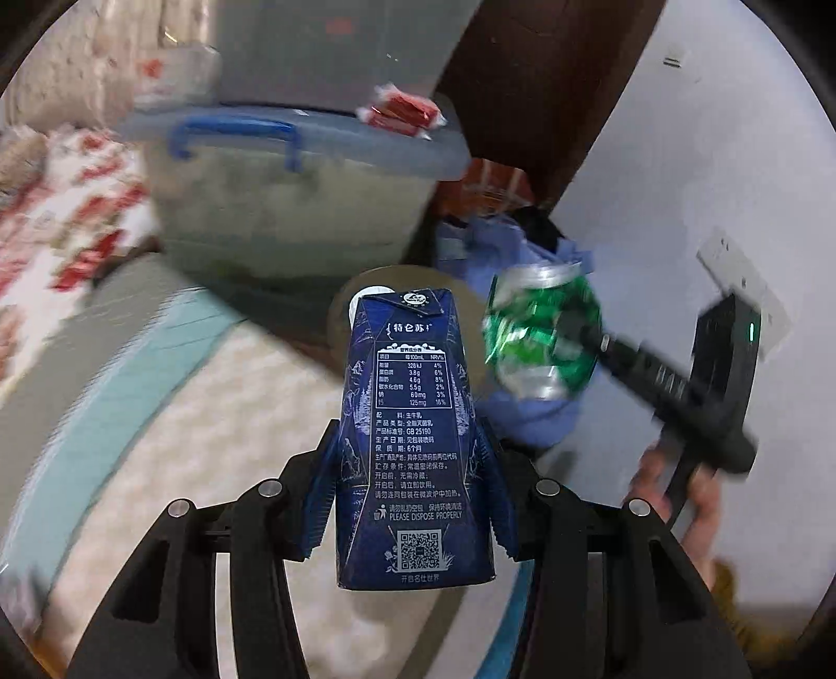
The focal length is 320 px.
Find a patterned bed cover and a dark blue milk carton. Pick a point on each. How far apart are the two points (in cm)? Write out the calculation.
Patterned bed cover: pixel (208, 418), depth ~ 22.5 cm
Dark blue milk carton: pixel (412, 433), depth ~ 10.1 cm
Difference in the image plane ~ 17.0 cm
Depth difference = 22.5 - 10.1 = 12.4 cm
Total distance = sqrt(difference in the image plane**2 + depth difference**2) = sqrt(17.0**2 + 12.4**2) = 21.0 cm
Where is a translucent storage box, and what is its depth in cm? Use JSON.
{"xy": [293, 198], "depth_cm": 31.4}
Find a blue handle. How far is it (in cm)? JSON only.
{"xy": [233, 127], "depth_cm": 21.5}
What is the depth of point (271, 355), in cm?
27.6
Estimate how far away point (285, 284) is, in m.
0.424
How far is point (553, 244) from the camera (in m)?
0.786
